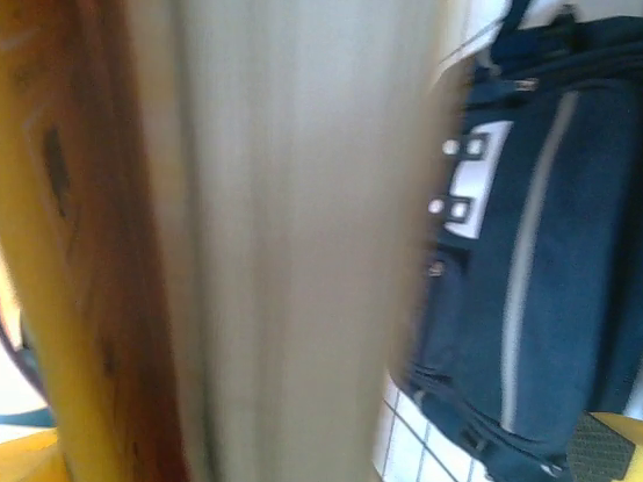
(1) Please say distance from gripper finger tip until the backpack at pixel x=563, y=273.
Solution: approximately 223 mm
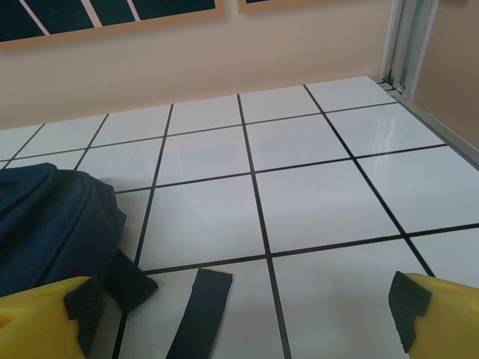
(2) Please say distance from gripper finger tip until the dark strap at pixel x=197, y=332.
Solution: approximately 105 mm
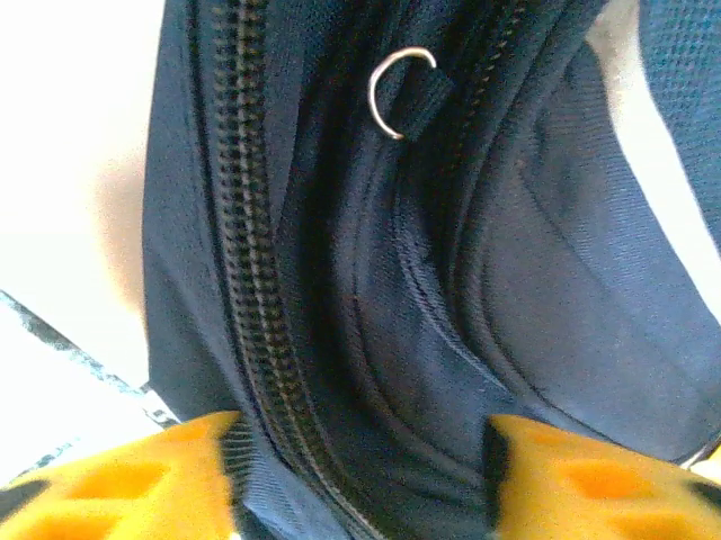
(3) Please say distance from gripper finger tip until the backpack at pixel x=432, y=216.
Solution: approximately 50 mm
